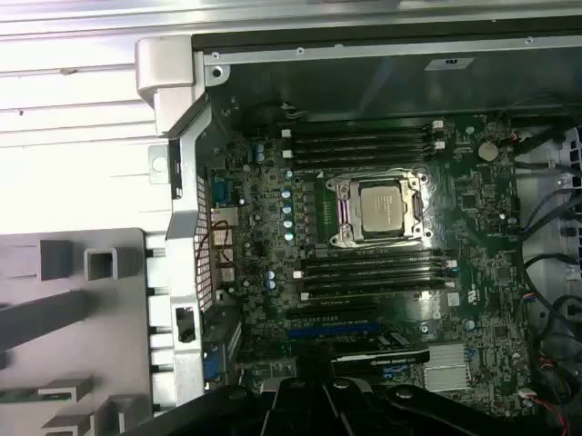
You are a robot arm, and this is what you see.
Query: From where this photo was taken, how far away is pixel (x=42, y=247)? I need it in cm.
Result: 32.7
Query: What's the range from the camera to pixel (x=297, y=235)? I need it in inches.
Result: 14.0
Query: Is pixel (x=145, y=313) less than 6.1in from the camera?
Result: Nope
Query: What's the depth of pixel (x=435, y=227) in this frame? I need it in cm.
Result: 36.0
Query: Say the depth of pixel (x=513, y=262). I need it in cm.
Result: 36.0
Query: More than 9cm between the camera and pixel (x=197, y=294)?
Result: Yep
